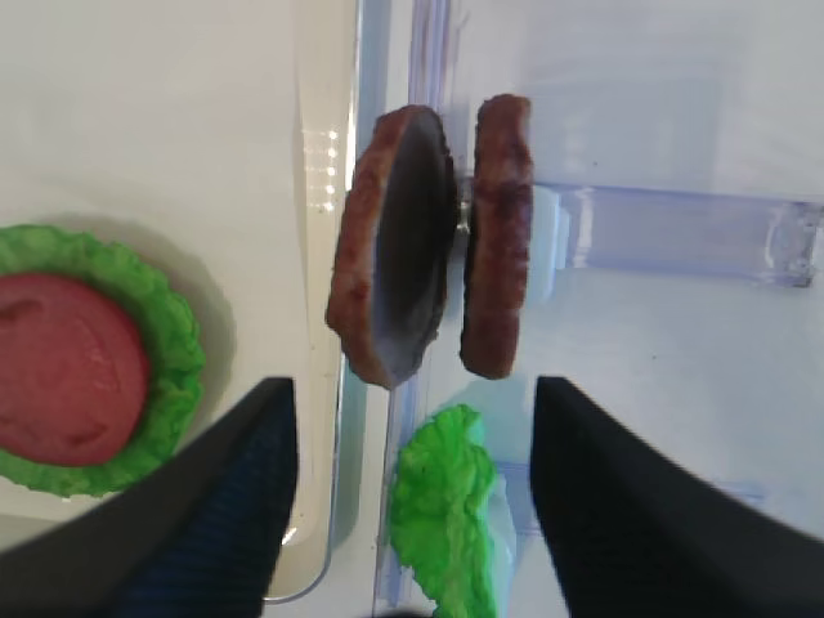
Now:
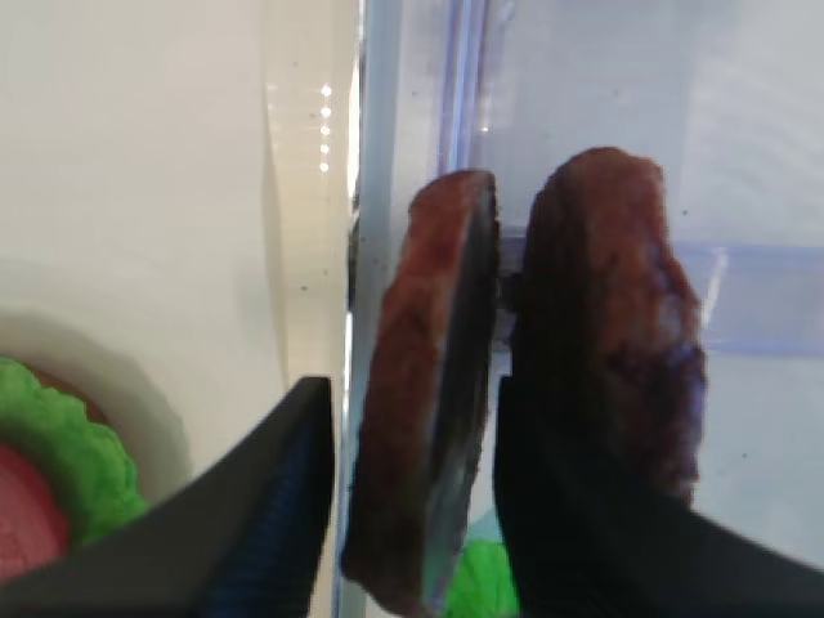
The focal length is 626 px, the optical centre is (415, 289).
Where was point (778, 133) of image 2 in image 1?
[653, 105]
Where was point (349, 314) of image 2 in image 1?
hidden
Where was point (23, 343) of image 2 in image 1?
[125, 245]
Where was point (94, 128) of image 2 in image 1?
[185, 94]
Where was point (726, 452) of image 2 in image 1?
[631, 349]
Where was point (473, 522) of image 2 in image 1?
[440, 399]
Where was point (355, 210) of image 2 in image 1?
[357, 155]
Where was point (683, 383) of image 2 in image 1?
[515, 201]
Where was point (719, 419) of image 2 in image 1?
[623, 321]
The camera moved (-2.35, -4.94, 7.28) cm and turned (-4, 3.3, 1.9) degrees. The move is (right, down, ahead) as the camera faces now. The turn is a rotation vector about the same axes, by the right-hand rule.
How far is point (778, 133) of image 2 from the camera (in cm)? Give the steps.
Match in image 1: (653, 105)
Lens distortion: small
Without the rotation = (653, 105) rotated by (4, -3.3, -1.9) degrees = (611, 53)
Shift in x = 611 - 778 = -167 px
Pixels from centre = 611 - 415 = 196 px
Depth = (focal length × move right - pixels from centre × move ahead) / shift = (626 × (-2.35) - 196 × 7.28) / (-167) = (-1471.1 - 1426.88) / (-167) = -2897.98 / (-167) = 17.4 cm
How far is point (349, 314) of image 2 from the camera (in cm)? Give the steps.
Match in image 1: hidden, so can't triangulate
Estimated depth ≈ 18.9 cm
